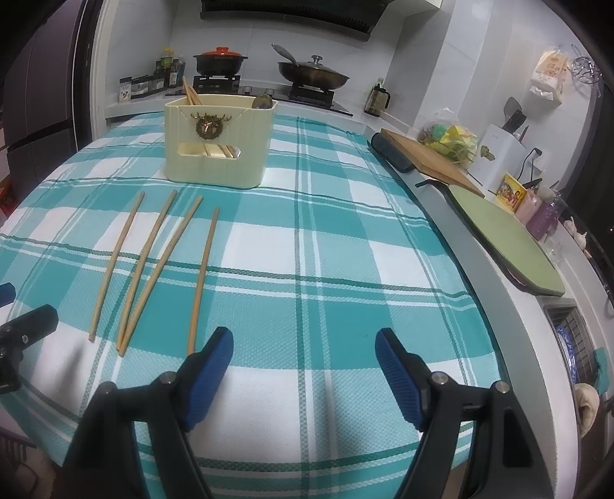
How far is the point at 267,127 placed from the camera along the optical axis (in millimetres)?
282

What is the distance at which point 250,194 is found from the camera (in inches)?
12.80

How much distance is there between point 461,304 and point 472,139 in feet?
2.30

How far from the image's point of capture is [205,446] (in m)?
0.11

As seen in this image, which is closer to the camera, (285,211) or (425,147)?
(285,211)

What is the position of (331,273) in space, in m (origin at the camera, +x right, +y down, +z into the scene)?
(0.030, 0.009, 0.253)

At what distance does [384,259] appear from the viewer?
0.29 meters

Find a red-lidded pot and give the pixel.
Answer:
[221, 61]

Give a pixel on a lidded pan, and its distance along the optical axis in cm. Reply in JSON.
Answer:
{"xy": [313, 75], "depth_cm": 70.5}

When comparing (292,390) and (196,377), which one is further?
(292,390)

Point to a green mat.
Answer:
(507,246)

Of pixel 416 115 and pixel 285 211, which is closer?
pixel 285 211

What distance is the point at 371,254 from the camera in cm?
29.1

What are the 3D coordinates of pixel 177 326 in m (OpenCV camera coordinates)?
(-0.104, 0.051, 0.171)

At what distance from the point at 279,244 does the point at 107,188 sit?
0.31 m

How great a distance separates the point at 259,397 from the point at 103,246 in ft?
0.78

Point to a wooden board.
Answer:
(434, 161)

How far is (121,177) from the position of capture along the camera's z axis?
0.975 ft

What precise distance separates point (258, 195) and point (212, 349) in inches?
10.74

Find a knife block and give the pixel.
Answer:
(503, 150)

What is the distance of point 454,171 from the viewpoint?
50.4cm

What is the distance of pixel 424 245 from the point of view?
340 mm
